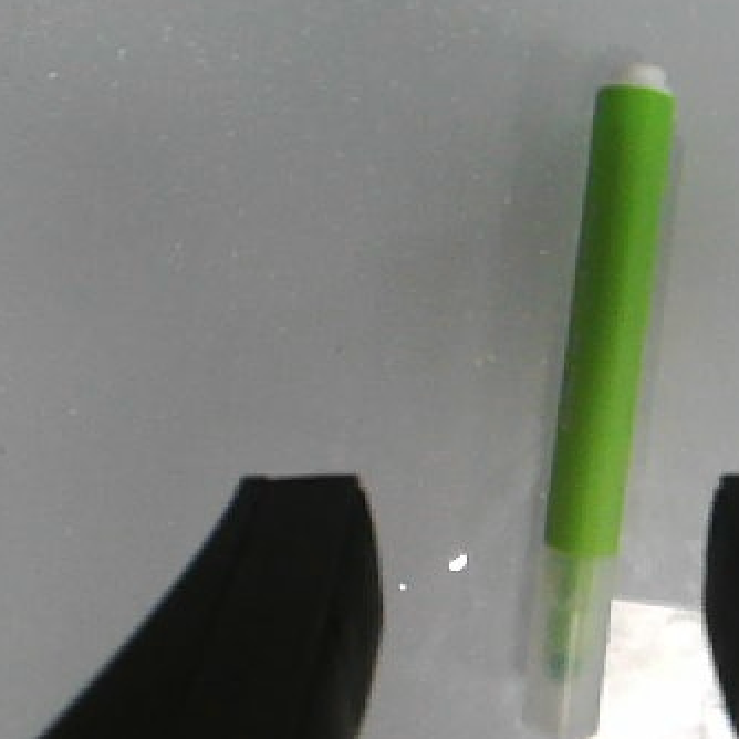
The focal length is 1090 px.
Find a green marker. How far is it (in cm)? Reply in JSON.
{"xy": [633, 127], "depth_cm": 20.7}
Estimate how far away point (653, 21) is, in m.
0.23
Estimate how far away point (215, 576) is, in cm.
9.4
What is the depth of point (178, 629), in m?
0.09
